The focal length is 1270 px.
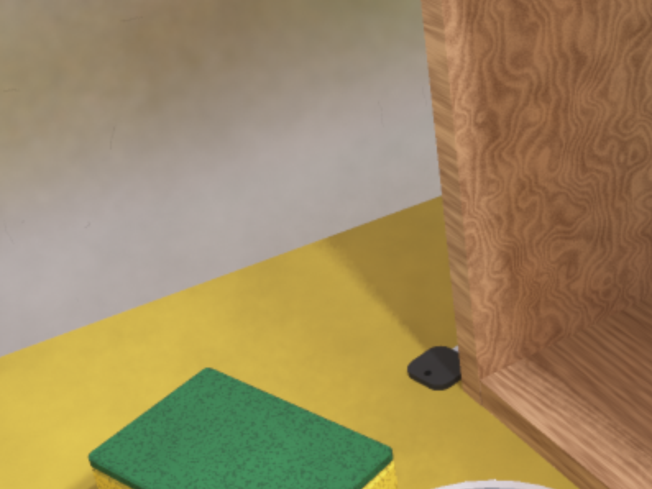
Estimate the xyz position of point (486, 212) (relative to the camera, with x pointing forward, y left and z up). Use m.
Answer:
(0.513, -0.066, 0.013)

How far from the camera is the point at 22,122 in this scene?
0.733m

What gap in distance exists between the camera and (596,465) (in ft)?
1.619

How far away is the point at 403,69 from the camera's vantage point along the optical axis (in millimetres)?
825

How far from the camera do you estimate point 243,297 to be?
66.2 cm

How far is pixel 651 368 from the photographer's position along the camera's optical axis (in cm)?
54.0

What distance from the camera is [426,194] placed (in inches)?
34.49

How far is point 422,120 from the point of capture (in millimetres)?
849

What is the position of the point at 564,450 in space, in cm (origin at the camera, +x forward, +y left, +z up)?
(50.4, -9.6, -8.3)

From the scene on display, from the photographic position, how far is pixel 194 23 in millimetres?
751

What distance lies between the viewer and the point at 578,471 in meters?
0.499
